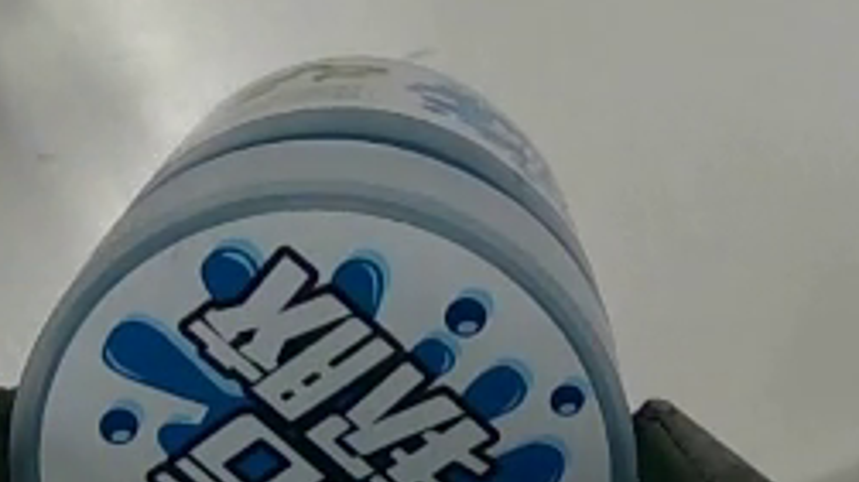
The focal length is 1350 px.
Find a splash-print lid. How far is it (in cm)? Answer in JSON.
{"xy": [326, 442], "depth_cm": 13.2}
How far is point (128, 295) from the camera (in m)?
0.13
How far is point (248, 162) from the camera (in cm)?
13.2
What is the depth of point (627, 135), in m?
0.37
